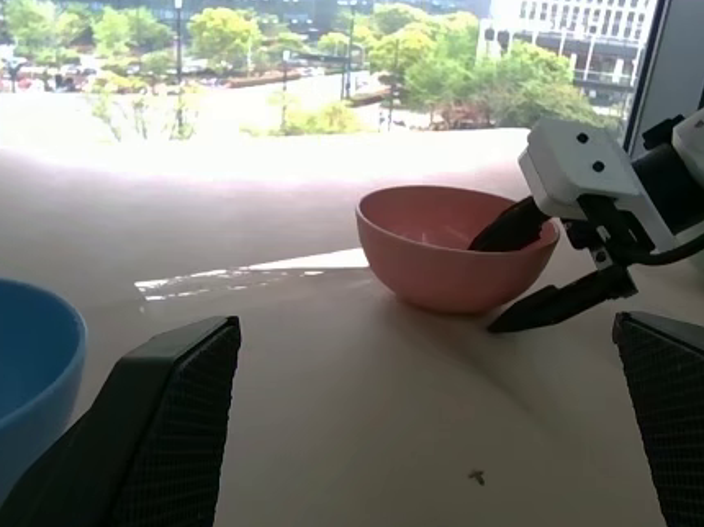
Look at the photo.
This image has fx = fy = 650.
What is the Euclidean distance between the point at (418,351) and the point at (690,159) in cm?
17.0cm
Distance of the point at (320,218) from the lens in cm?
Somewhere near 54.5cm.
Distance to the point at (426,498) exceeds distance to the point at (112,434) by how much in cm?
It's 18.4cm deeper.
